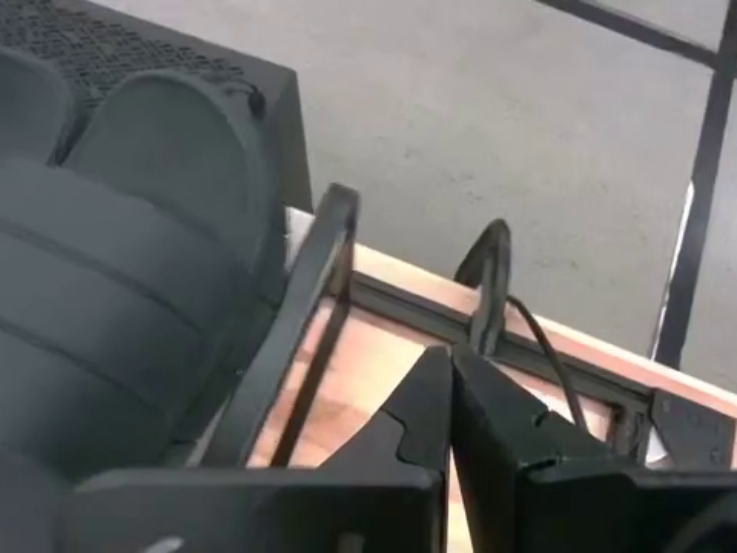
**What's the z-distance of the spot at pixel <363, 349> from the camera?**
Approx. 0.34 m.

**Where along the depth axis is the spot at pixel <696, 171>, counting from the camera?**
Approx. 1.37 m.

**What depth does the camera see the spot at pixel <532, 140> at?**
Approx. 1.37 m.

